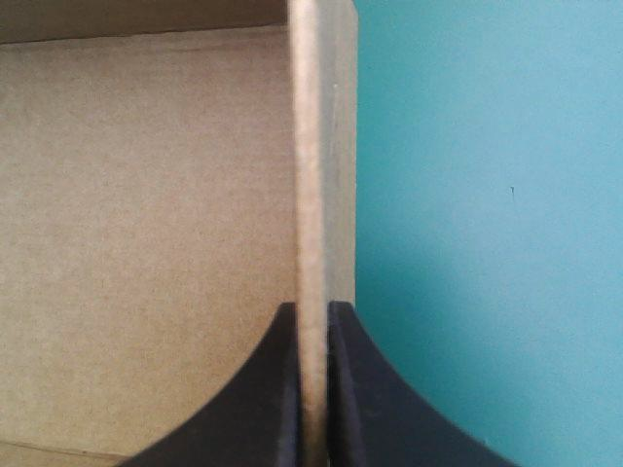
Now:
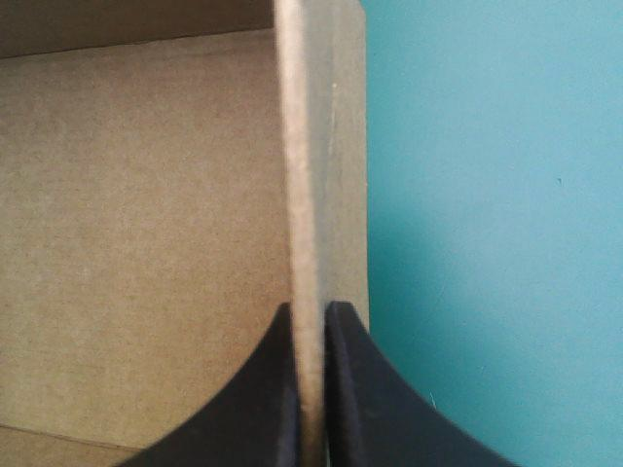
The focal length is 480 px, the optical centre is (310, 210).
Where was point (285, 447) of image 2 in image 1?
on the gripper
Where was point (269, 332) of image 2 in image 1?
on the gripper
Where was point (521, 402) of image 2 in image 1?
[451, 370]
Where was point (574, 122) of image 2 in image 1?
[526, 138]
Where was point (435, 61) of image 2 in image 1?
[415, 77]
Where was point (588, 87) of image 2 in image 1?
[542, 109]
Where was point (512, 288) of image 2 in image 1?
[456, 275]
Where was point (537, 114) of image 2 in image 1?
[496, 129]
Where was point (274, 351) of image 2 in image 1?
on the gripper
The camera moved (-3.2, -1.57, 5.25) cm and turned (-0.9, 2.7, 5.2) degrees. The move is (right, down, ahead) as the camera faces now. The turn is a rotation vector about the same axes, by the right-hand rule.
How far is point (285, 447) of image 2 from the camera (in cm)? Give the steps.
Match in image 1: it moves with the camera, so can't triangulate
Depth by eye ≈ 6.3 cm
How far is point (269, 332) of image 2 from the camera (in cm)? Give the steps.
Match in image 1: it moves with the camera, so can't triangulate
Depth by eye ≈ 10.1 cm
